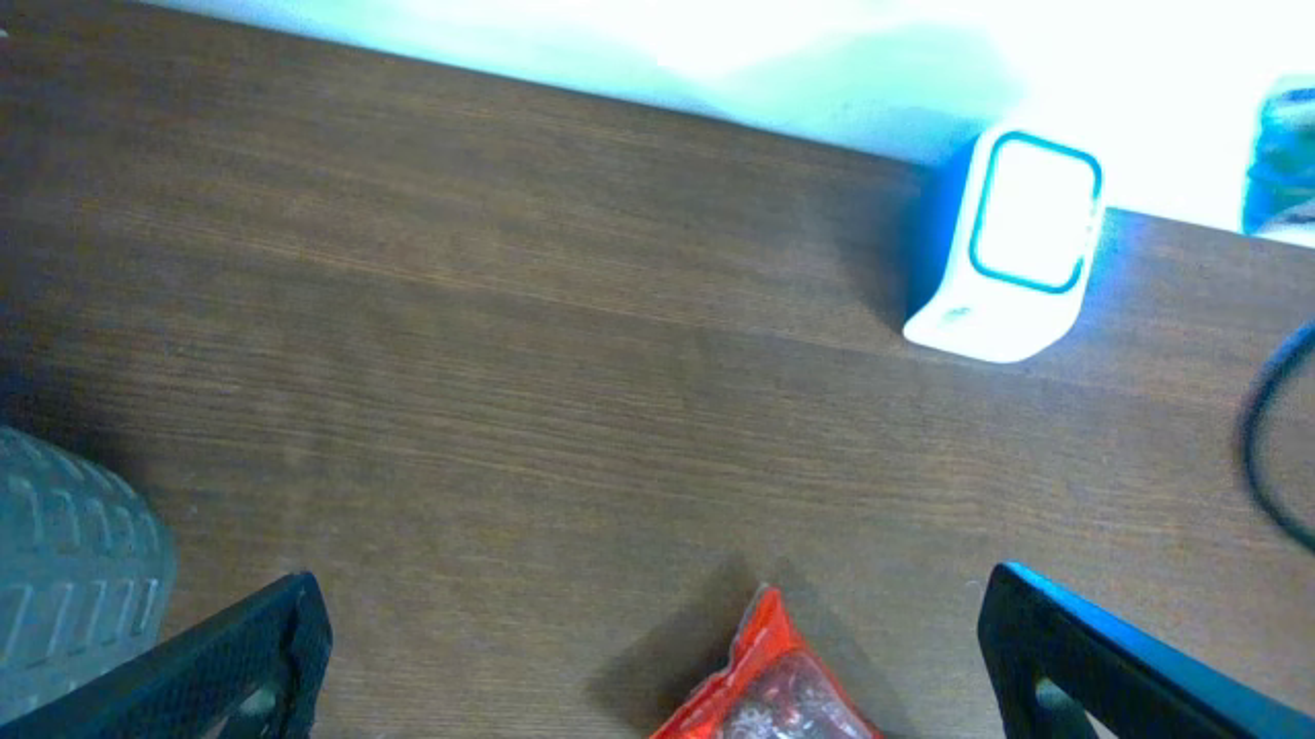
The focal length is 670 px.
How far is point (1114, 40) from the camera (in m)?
0.36
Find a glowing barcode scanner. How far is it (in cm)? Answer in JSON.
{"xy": [1001, 306], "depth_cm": 38.5}
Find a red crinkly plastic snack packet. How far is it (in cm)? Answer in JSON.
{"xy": [773, 698], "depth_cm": 32.9}
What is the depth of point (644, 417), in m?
0.39
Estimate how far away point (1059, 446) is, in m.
0.44
